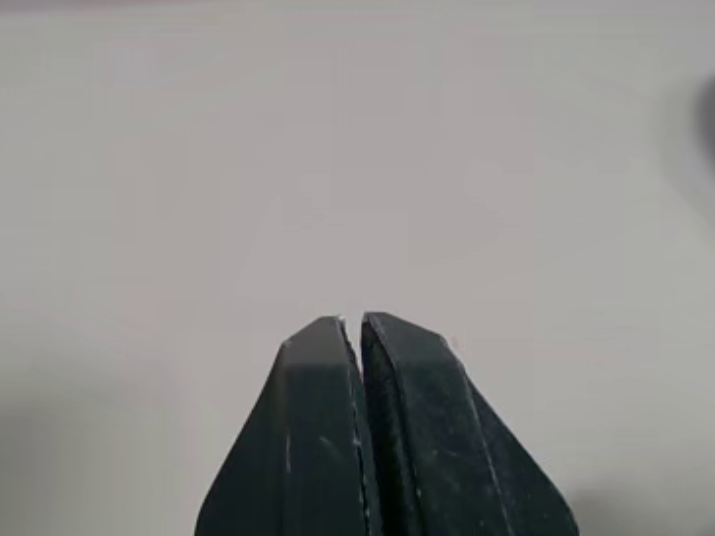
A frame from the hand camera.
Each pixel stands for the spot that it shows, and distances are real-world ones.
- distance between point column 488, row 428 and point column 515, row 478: 0.6 centimeters.
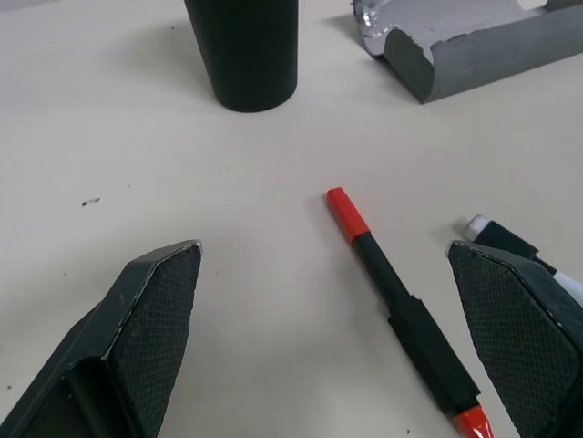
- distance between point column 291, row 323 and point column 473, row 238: 9.1 centimeters.
